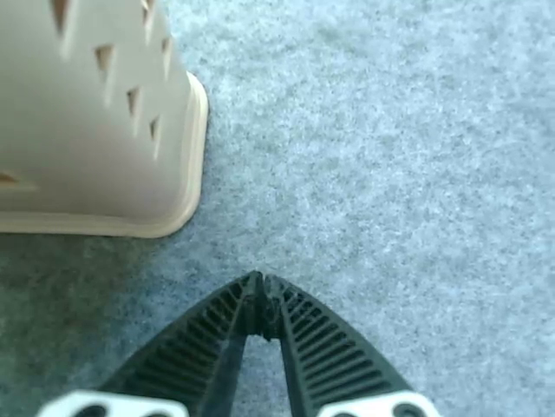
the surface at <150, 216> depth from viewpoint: 146 mm
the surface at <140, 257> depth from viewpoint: 153 mm
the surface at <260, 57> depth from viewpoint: 177 mm
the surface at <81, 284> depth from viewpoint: 151 mm
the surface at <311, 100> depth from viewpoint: 171 mm
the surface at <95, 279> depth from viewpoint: 151 mm
